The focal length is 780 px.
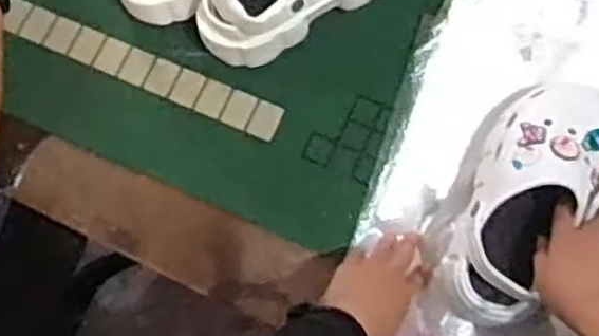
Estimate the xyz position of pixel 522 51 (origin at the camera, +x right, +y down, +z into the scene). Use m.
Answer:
(0.224, -0.117, 0.764)

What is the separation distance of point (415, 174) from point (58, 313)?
532 millimetres

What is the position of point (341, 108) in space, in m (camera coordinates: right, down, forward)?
(0.044, -0.062, 0.805)

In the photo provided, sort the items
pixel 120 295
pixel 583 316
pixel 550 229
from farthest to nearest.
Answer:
pixel 120 295, pixel 550 229, pixel 583 316

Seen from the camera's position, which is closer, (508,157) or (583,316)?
(583,316)

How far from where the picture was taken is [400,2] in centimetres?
84.6

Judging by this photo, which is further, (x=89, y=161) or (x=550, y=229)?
(x=89, y=161)

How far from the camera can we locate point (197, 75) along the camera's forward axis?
0.826 metres

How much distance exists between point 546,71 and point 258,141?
30.3 centimetres

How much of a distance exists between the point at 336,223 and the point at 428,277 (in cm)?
10.6

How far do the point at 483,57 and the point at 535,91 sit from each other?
6.4 centimetres

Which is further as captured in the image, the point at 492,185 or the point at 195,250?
the point at 195,250

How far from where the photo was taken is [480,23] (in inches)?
29.88

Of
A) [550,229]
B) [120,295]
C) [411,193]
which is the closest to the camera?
[550,229]

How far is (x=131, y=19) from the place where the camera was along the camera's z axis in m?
0.846

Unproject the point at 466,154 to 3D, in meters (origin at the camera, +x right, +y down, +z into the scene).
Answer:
(0.171, -0.013, 0.787)

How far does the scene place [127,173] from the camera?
0.807m

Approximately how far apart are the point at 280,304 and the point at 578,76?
38.1 cm

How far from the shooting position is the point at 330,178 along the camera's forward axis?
797mm

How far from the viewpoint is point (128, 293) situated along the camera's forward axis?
136.8 cm

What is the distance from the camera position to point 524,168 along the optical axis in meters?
0.688

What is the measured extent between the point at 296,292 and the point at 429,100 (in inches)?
9.15

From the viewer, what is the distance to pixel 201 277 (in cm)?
79.2
